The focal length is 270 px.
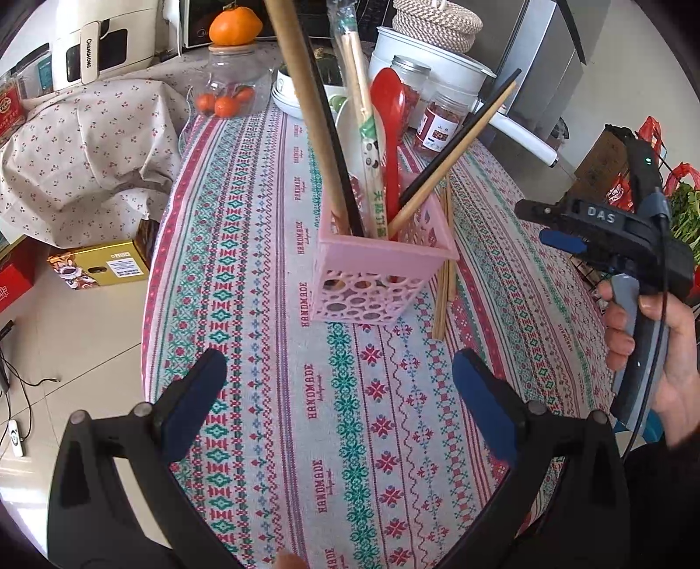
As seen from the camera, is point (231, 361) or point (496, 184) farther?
point (496, 184)

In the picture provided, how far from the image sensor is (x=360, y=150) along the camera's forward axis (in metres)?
0.146

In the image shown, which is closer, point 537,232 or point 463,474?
point 463,474

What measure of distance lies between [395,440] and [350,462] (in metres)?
0.037

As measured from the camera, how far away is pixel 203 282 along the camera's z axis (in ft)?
0.680

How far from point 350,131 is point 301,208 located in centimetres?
14.1

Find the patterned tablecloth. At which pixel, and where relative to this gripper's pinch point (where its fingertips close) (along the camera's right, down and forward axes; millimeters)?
[271,306], offset (-53, -10, 79)

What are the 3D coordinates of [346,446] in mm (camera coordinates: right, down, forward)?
(6, 118, 158)

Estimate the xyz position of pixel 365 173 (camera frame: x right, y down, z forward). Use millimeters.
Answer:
(16, -60, 150)

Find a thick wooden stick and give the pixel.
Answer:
(306, 109)

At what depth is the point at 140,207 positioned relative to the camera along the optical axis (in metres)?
0.421

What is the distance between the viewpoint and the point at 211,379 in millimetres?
92

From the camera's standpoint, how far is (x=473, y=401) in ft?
0.275

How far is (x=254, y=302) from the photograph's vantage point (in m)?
0.208

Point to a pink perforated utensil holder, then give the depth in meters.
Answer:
[376,280], 0.162 meters

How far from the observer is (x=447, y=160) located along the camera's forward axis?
0.155 m

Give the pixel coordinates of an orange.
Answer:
[236, 27]

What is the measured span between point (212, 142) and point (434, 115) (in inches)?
12.63

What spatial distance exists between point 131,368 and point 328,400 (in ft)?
1.581

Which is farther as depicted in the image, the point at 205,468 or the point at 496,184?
the point at 496,184

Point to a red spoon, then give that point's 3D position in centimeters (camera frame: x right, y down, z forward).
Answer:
(389,131), at (3.3, -9.5, 15.7)

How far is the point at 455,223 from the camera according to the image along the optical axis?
315 mm
